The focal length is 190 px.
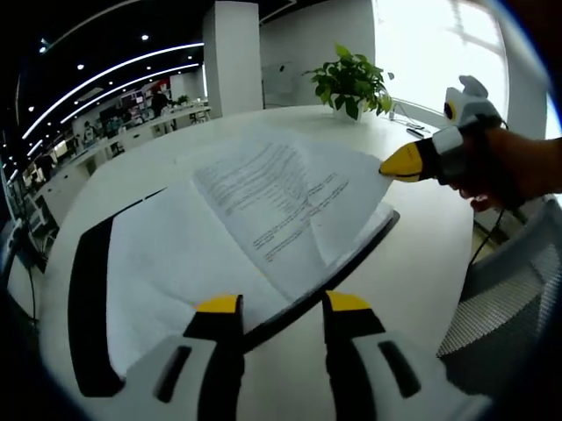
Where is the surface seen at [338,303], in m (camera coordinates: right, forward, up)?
(0.031, 0.090, -0.052)

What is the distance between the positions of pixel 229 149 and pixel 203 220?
0.290 m

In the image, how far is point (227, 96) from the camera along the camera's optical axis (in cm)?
228.7

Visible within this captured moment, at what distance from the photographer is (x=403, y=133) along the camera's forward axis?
65.3 centimetres

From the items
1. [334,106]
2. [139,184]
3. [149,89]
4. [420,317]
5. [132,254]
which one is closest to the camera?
[420,317]

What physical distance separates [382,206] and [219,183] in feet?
0.803

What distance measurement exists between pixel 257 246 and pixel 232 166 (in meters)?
0.198

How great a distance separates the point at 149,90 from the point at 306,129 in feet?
22.425

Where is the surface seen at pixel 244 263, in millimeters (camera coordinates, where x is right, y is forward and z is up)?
(-36, 167, -50)

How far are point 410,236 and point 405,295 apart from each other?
3.46 inches

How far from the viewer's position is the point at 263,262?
167 millimetres

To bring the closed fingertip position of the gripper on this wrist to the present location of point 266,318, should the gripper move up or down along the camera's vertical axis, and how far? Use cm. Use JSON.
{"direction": "down", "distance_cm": 2.6}

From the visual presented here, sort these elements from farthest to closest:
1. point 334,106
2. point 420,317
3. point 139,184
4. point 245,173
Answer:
point 334,106 → point 139,184 → point 245,173 → point 420,317

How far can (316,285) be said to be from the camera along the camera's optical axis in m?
0.146

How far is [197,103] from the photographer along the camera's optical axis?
13.171ft

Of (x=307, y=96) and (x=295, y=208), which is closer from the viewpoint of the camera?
(x=295, y=208)

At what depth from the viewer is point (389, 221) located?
0.712 feet

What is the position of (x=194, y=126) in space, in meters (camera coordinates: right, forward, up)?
(-0.463, 0.818, 0.438)

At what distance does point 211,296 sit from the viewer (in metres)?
0.140

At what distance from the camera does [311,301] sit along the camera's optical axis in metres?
0.145

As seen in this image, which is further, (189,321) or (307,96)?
(307,96)

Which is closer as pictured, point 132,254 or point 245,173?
point 132,254

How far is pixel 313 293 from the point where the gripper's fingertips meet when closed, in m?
0.043

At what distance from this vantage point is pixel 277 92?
2.948 meters

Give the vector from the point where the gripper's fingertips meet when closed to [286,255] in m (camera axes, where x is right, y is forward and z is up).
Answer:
(0.000, 0.056, 0.016)

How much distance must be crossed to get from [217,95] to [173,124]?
7.425ft

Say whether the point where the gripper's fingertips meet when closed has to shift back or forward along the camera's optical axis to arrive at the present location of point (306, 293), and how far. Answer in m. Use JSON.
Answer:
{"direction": "forward", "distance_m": 0.026}
